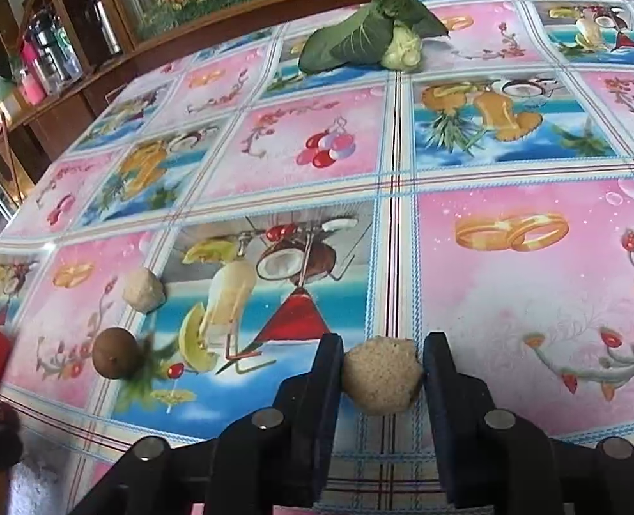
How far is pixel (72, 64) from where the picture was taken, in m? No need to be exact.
1.28 metres

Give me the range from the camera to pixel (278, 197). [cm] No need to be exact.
23 centimetres

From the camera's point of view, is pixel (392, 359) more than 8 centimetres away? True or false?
true

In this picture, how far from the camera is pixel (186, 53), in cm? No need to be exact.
118 centimetres

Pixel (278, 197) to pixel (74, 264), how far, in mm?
174 millimetres

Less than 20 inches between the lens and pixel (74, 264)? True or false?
true

